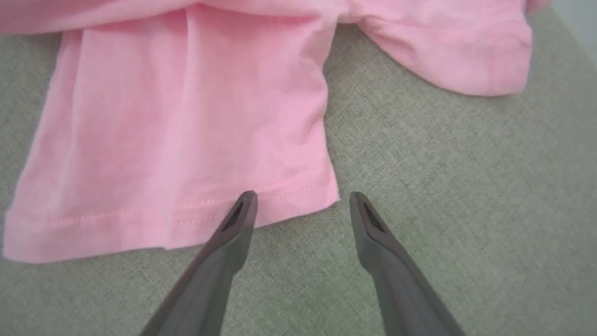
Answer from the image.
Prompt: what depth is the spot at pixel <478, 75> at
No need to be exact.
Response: about 146 mm

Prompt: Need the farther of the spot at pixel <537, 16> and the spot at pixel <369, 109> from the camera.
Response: the spot at pixel <537, 16>

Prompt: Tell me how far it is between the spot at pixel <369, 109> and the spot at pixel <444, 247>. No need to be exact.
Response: about 87 mm

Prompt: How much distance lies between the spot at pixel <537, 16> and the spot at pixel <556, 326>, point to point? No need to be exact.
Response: about 218 mm

